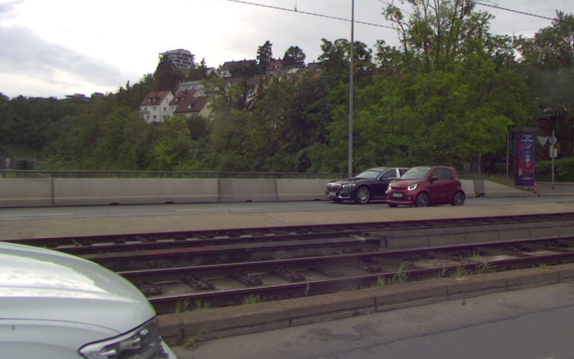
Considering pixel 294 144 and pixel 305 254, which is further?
pixel 294 144

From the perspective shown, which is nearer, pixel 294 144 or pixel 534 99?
pixel 294 144

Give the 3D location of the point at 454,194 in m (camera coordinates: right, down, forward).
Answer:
(6.29, 0.54, 20.14)

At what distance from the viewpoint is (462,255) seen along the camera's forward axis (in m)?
8.53

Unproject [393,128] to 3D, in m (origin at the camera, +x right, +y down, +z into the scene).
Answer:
(6.65, -3.03, 33.42)

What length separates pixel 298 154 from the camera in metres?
42.8

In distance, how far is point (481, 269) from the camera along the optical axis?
763cm

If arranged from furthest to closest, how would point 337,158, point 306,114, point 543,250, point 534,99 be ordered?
point 534,99
point 306,114
point 337,158
point 543,250

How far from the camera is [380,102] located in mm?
38643

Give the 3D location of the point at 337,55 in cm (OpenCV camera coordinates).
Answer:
(481, -1107, 5001)

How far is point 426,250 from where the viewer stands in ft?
30.6

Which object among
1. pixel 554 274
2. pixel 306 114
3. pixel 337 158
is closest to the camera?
pixel 554 274

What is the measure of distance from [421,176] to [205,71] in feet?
163

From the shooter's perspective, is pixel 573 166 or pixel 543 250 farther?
pixel 573 166

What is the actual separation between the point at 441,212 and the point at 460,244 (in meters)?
6.49

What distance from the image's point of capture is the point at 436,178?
64.2ft

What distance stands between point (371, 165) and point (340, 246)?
23594mm

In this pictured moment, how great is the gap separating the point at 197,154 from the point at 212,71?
518 inches

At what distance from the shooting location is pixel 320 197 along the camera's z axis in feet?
74.3

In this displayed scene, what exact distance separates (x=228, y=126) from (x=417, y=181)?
4490 cm

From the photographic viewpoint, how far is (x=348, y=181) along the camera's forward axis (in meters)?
22.2

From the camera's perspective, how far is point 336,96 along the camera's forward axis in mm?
43683

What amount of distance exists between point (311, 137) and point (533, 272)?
3711cm
